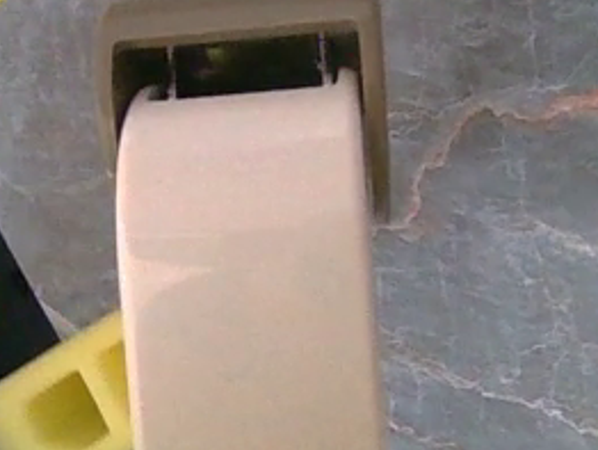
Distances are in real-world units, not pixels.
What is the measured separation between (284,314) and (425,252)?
0.179 meters

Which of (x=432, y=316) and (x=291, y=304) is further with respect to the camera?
(x=432, y=316)

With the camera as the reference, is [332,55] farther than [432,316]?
No

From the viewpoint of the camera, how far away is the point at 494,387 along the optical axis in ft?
0.810

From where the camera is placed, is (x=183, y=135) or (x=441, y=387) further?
(x=441, y=387)

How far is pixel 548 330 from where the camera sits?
23.0 cm

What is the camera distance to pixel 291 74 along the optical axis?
0.088m

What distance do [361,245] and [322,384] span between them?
0.041ft

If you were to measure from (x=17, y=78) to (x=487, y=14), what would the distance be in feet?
0.781

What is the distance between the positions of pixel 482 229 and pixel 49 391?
136mm

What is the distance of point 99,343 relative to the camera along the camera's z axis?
133 millimetres

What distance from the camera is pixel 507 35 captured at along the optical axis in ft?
0.711

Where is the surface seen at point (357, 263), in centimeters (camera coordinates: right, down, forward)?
(0.5, 0.3, 7.7)

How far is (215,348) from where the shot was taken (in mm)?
78

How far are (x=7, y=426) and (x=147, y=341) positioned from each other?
6.4 centimetres

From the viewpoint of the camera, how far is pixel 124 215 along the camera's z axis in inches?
3.10

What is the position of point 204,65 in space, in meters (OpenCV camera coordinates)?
(-0.009, -0.016, 0.087)

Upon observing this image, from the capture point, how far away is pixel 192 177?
7.8 cm

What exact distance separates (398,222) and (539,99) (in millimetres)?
59

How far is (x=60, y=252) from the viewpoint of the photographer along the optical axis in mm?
397

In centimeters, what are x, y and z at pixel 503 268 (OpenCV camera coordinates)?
(5.4, 1.1, 23.5)
